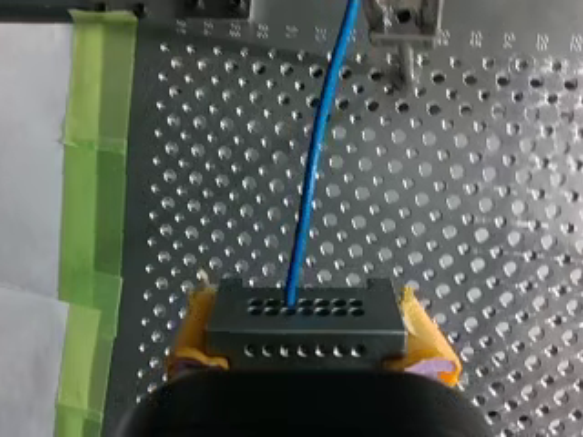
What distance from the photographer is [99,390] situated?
419 mm

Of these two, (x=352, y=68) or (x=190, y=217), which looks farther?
(x=190, y=217)

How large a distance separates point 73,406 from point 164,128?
22.6 centimetres

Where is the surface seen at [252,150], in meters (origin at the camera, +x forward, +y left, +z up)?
(0.386, 0.027, 0.048)

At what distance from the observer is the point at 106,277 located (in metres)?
0.414

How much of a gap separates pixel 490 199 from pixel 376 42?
0.150 m

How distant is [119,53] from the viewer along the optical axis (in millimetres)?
404

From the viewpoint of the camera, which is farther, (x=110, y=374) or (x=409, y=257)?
(x=110, y=374)

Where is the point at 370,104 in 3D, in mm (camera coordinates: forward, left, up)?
(372, -54, 77)

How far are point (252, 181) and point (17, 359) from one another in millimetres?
241

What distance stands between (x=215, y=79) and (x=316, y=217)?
12.1cm

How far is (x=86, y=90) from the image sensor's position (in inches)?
16.16

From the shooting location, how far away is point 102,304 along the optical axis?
0.415m

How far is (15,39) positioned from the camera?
1.384ft

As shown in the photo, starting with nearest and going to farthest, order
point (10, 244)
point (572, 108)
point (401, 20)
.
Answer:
point (401, 20) < point (572, 108) < point (10, 244)

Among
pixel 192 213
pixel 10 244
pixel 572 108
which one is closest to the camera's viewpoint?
pixel 572 108

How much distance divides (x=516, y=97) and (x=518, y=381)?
7.23 inches

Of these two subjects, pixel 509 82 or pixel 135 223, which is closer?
pixel 509 82

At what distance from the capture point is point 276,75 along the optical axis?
0.380 m

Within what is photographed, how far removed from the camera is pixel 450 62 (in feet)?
1.170

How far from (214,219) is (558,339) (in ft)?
0.799

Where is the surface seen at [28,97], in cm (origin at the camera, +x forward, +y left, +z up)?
(42.1, 19.9, 9.1)

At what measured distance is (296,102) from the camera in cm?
37.8
